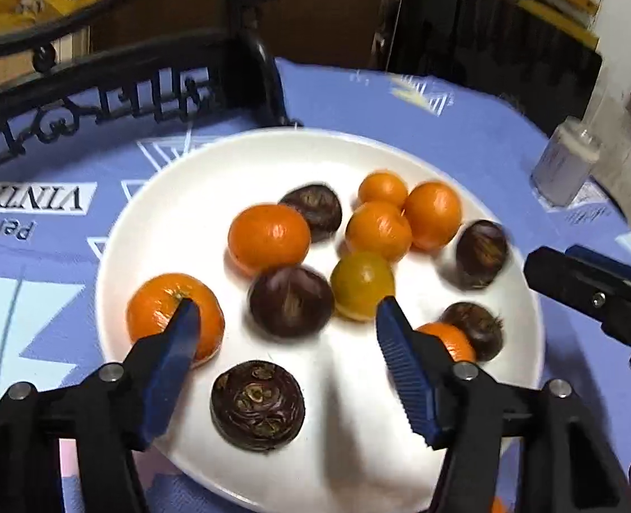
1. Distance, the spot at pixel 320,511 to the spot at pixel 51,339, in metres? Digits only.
0.162
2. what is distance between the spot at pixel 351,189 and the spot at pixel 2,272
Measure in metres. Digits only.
0.260
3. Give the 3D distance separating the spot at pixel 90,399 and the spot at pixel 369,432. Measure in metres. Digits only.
0.130
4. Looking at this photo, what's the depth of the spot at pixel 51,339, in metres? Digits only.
0.148
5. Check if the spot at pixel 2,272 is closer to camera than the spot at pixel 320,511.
no
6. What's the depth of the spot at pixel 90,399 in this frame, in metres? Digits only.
0.064
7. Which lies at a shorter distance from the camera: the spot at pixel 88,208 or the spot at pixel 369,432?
spot at pixel 369,432
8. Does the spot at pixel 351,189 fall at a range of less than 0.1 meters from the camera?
no
